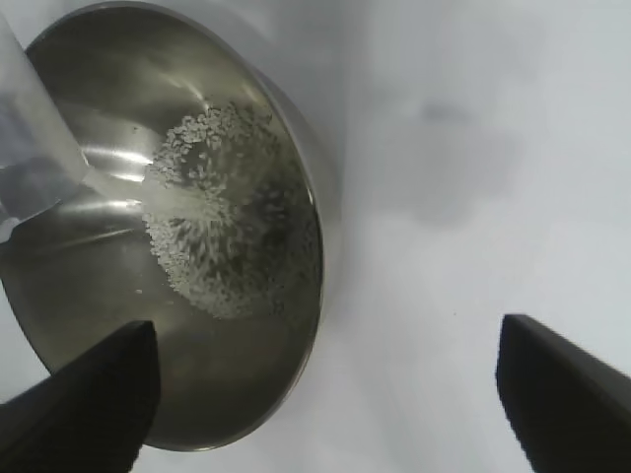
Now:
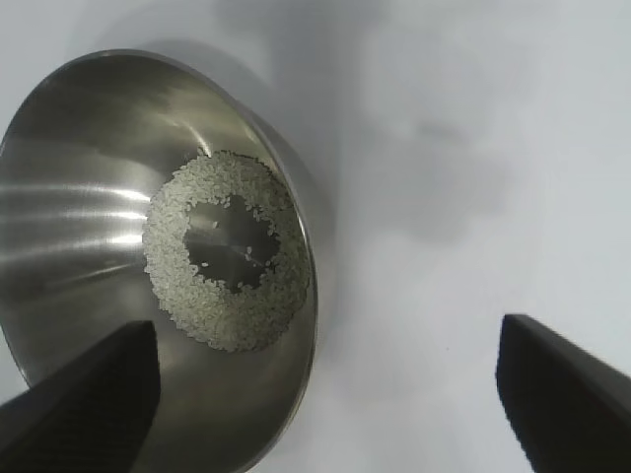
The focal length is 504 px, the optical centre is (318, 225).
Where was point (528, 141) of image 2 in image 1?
[544, 103]
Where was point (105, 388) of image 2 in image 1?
on the gripper
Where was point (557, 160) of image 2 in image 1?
[573, 123]
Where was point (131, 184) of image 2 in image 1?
[132, 146]
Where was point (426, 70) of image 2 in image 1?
[438, 27]
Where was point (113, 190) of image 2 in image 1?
[115, 152]
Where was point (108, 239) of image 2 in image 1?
[110, 203]
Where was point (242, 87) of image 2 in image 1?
[244, 45]
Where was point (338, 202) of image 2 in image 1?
[344, 166]
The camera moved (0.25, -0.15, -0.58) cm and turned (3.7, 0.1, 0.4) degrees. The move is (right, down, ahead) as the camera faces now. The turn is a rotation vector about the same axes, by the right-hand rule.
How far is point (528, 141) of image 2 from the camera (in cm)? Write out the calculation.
Same point in image 1: (544, 103)
Lens distortion: small
With the camera's turn undone = (544, 103) rotated by (-3.7, -0.1, -0.4) degrees = (539, 136)
Disparity in x = 539 - 528 = 11 px
Pixels from centre = 539 - 318 = 221 px
Depth = (focal length * move right - pixels from centre * move ahead) / disparity = (504 * 0.25 - 221 * (-0.58)) / 11 = (126 - (-128.18)) / 11 = 254.18 / 11 = 23.1 cm
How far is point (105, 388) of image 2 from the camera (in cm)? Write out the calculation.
Same point in image 1: it moves with the camera, so can't triangulate
Estimated depth ~ 9.5 cm
